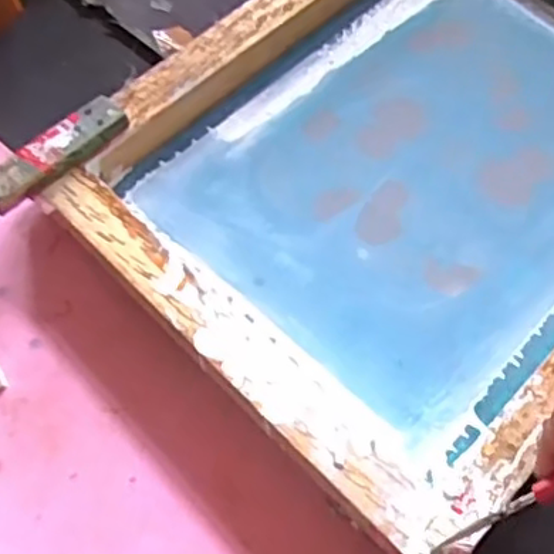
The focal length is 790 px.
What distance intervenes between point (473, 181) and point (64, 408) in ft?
1.034

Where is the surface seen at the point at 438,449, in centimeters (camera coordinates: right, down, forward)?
(9.7, 10.3, 47.7)

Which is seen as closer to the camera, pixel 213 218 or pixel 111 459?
pixel 111 459

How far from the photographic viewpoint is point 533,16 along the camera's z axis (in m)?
0.630

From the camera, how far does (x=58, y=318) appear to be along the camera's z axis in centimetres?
54.1

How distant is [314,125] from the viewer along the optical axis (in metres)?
0.585

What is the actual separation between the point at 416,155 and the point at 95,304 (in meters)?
0.249

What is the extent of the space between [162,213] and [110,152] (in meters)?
0.055

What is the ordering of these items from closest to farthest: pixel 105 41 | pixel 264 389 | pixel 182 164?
pixel 264 389
pixel 182 164
pixel 105 41

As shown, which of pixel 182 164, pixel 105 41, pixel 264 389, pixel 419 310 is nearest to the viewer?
pixel 264 389

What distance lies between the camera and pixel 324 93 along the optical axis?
60.0cm

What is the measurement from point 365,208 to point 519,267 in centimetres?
11.3

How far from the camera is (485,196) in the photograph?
1.820ft

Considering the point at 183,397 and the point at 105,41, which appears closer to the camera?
the point at 183,397

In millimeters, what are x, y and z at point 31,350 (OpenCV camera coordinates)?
(-158, 46, 533)

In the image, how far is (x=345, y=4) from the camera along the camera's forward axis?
627mm

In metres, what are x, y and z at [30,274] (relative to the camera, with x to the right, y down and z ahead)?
(-0.166, -0.002, 0.554)

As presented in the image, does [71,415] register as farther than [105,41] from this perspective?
No

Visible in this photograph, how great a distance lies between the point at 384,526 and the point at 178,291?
0.183 meters

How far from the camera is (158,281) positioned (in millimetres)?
499

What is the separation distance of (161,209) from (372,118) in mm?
171

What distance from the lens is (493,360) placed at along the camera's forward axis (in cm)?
50.3

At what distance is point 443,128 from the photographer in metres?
0.584
